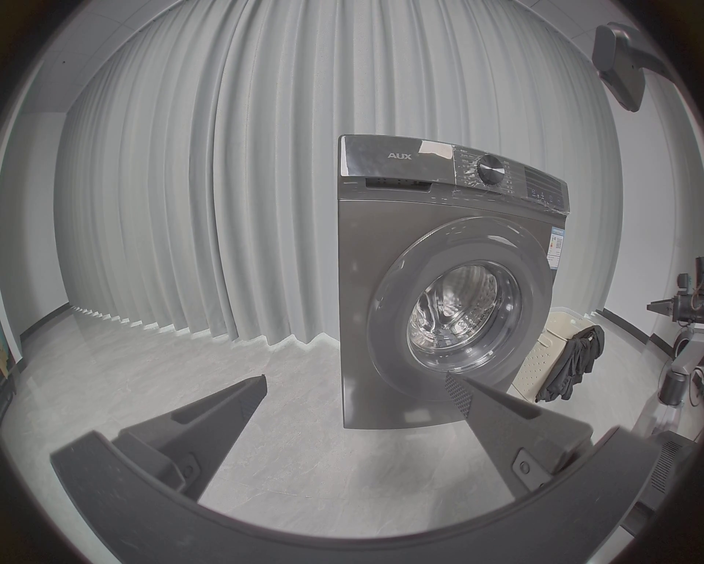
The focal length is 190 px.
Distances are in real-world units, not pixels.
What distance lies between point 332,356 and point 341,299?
0.666m

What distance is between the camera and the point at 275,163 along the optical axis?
751mm

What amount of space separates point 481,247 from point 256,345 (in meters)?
1.140

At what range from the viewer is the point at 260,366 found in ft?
2.799

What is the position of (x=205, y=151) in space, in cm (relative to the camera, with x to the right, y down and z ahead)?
(-71.0, -63.2, 66.5)

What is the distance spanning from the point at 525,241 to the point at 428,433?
0.668 meters

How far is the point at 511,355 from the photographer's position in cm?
39.7

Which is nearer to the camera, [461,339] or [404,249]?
[404,249]

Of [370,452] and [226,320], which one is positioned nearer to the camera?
[370,452]

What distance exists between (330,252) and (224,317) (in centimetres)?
69.2

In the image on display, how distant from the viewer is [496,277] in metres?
0.400

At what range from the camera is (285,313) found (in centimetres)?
102.6

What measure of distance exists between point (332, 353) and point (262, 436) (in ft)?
1.748

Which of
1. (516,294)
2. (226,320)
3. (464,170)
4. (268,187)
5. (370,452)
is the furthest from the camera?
(226,320)

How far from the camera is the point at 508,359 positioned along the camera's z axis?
40.1 centimetres

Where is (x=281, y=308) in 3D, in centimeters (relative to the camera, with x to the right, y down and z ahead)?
(-38.5, 14.7, 100.3)

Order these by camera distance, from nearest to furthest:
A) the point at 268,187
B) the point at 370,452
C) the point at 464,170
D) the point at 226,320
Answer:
the point at 464,170 → the point at 370,452 → the point at 268,187 → the point at 226,320

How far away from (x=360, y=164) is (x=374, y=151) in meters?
0.035

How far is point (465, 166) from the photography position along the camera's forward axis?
295mm

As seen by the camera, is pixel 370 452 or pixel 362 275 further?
pixel 370 452

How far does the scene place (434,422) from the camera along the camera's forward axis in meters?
0.546

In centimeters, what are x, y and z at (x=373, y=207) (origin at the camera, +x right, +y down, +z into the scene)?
(3.8, -13.6, 33.2)

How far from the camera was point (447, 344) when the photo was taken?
504mm
